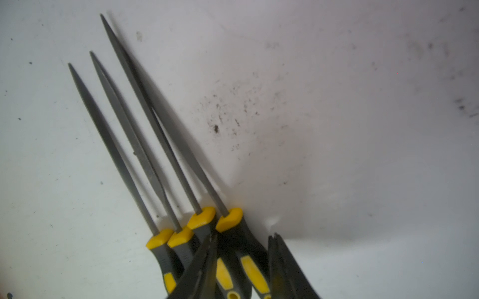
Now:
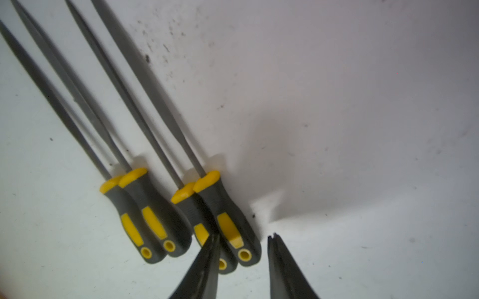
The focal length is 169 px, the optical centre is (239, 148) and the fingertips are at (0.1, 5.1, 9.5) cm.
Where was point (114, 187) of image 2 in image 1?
[162, 245]
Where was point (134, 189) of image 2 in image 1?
[183, 250]
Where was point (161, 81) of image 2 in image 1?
[221, 149]
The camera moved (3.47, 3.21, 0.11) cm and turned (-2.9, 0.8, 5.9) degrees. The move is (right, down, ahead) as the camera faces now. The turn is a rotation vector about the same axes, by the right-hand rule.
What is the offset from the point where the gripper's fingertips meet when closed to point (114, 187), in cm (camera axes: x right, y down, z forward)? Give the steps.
Match in image 1: (162, 245)
Lens distortion: small
Without the rotation = (162, 245) rotated by (2.9, -0.8, -5.9) degrees = (171, 242)
Disparity in x = 171 - 114 = 57 px
Pixels from centre = 171 - 239 = -68 px
Depth = (focal length * move right - pixels from centre * move ahead) / disparity = (169 * 3.47 - (-68) * 0.11) / 57 = (586.43 - (-7.48)) / 57 = 593.91 / 57 = 10.4 cm
Right of the camera ~ -7.8 cm
Down from the camera ~ 2.2 cm
From the fingertips = (right, down, depth) - fingertips = (-7.8, 2.2, 10.4) - (0.1, 5.1, 9.5) = (-7.9, -2.9, 0.9) cm
Between the fingers? no
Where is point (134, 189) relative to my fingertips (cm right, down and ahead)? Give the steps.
Match in image 1: (183, 250)
Lens distortion: small
Without the rotation = (183, 250) rotated by (2.9, -0.8, -5.9) degrees = (192, 244)
Disparity in x = 192 - 134 = 58 px
Pixels from centre = 192 - 239 = -47 px
Depth = (focal length * move right - pixels from centre * move ahead) / disparity = (169 * 3.47 - (-47) * 0.11) / 58 = (586.43 - (-5.17)) / 58 = 591.6 / 58 = 10.2 cm
Right of the camera ~ -6.4 cm
Down from the camera ~ 2.3 cm
From the fingertips = (right, down, depth) - fingertips = (-6.4, 2.3, 10.2) - (0.1, 5.1, 9.5) = (-6.5, -2.8, 0.7) cm
Between the fingers? no
